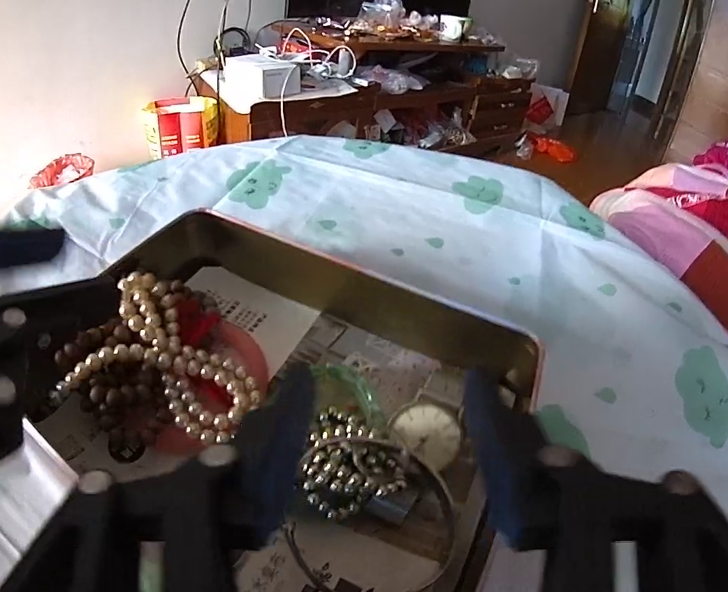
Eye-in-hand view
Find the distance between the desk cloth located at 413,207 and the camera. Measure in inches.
12.5 in
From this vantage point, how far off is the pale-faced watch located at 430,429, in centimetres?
16.5 cm
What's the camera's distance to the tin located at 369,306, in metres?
0.213 m
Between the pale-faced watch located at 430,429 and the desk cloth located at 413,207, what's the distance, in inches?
7.7 in
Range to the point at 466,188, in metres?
0.347 m
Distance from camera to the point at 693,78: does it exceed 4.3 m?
No
